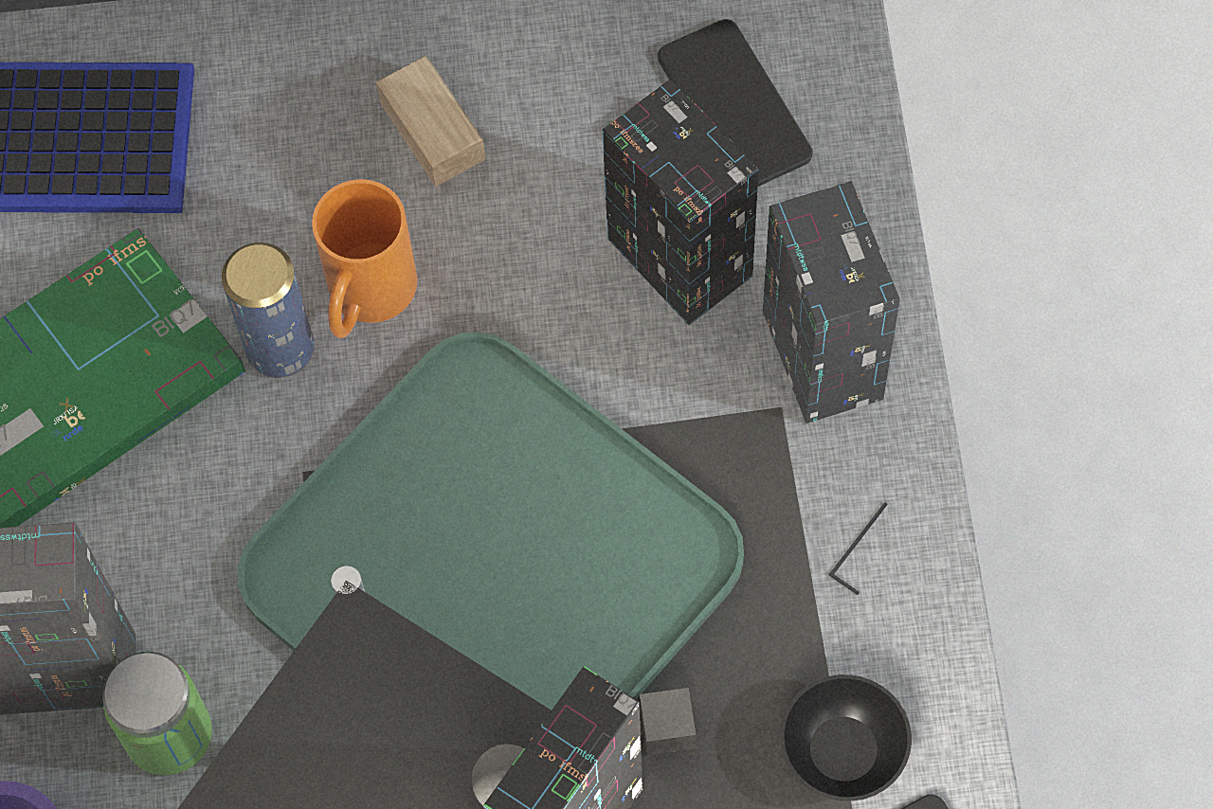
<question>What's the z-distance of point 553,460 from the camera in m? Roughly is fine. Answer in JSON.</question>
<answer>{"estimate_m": 2.2}</answer>
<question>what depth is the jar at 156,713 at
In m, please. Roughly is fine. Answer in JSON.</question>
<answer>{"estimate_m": 2.0}</answer>
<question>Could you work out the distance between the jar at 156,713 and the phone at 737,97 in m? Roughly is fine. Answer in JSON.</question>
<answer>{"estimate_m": 0.7}</answer>
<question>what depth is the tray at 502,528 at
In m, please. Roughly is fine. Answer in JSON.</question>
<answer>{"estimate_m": 2.1}</answer>
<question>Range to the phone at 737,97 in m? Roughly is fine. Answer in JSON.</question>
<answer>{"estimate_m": 2.3}</answer>
